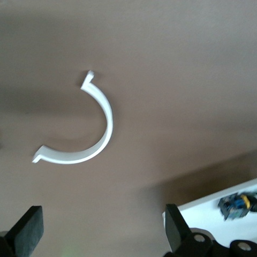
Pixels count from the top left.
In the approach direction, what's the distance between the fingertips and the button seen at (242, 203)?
Around 24.8 centimeters.

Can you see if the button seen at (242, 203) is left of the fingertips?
No.

